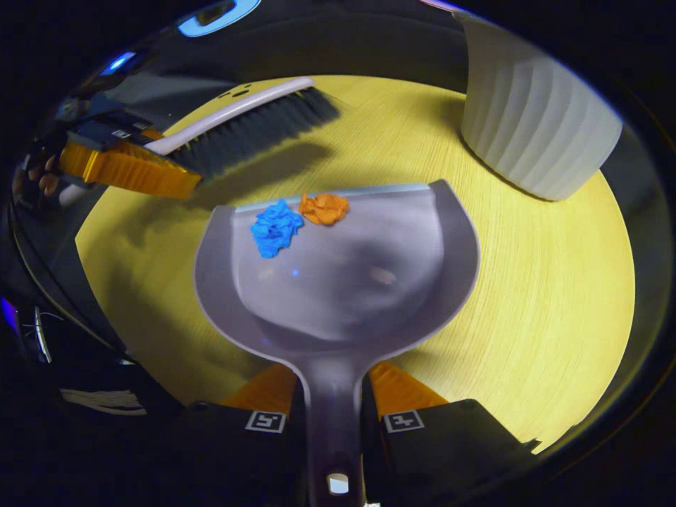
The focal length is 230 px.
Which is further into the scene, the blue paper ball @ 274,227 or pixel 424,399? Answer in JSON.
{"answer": "blue paper ball @ 274,227"}
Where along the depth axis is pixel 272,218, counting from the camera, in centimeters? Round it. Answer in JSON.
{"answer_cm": 17}
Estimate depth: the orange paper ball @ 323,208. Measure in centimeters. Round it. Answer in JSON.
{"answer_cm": 17}
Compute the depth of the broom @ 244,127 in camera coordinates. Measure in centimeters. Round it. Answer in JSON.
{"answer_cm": 12}
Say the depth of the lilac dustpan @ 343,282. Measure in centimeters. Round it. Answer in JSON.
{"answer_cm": 15}
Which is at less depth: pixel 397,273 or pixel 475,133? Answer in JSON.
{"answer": "pixel 397,273"}
